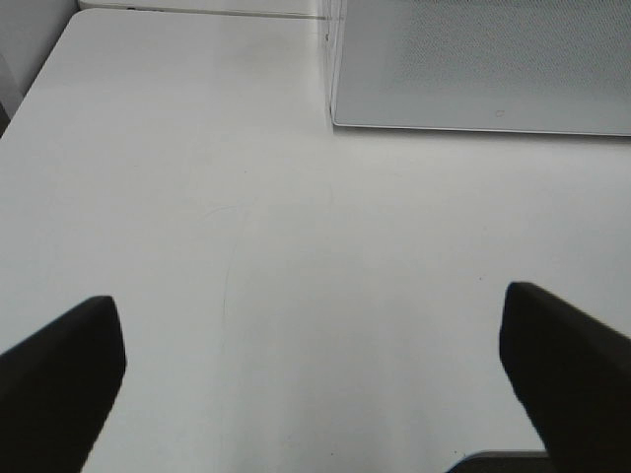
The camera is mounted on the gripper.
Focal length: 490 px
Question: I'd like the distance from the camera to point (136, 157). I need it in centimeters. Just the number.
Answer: 49.9

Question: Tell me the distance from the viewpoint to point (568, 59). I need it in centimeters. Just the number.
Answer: 47.5

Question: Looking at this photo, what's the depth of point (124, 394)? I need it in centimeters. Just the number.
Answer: 33.8

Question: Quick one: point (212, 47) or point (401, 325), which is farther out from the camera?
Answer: point (212, 47)

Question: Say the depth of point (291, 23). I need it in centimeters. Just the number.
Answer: 69.5

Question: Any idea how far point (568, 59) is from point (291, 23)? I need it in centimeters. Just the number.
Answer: 37.5

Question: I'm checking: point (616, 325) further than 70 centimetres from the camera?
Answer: Nope

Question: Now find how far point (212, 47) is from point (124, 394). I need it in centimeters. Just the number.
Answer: 46.0

